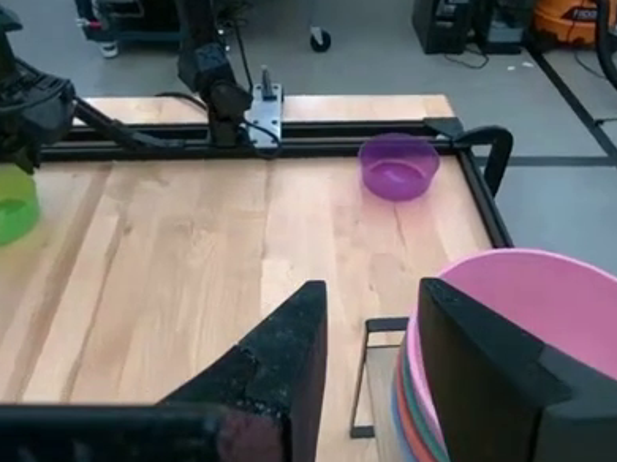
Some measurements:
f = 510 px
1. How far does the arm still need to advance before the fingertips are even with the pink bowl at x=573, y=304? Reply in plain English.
The fingertips would draw level with the pink bowl at x=573, y=304 after a forward move of 6.6 inches.
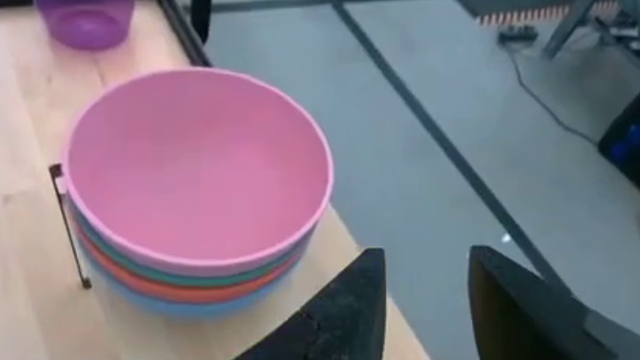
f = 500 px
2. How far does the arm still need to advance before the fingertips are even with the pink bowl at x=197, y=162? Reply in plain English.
The fingertips would draw level with the pink bowl at x=197, y=162 after a forward move of 9.0 inches.
